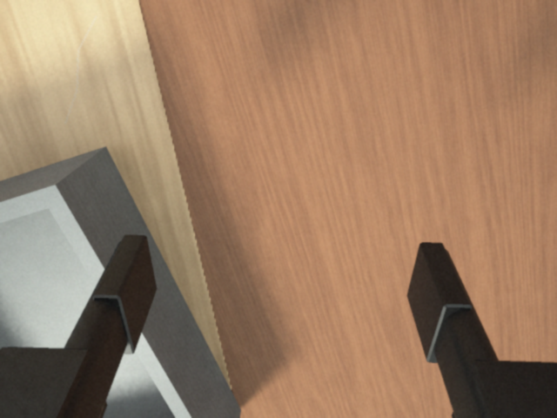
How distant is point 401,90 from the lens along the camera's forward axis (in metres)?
0.16

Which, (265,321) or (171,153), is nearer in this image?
(171,153)

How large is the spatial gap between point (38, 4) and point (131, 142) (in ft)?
0.18

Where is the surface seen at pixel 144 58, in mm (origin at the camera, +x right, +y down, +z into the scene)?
(-48, -54, 158)

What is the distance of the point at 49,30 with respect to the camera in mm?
155

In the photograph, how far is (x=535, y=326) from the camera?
0.20 m

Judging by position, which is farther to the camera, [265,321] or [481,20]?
[265,321]

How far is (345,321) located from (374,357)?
26 mm

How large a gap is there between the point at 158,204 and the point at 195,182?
0.02 metres

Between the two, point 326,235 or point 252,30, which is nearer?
point 252,30

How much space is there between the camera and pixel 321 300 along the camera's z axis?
0.661 ft

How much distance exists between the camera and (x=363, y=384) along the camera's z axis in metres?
0.22

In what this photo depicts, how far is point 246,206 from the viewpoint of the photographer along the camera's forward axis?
0.18m

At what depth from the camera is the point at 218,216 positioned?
185 mm

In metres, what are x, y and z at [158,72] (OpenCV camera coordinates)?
(-0.044, -0.050, 0.161)

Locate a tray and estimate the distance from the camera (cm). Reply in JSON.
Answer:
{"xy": [64, 287], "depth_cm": 20.1}

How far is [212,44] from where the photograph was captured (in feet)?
0.51

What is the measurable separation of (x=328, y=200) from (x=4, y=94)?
5.16 inches
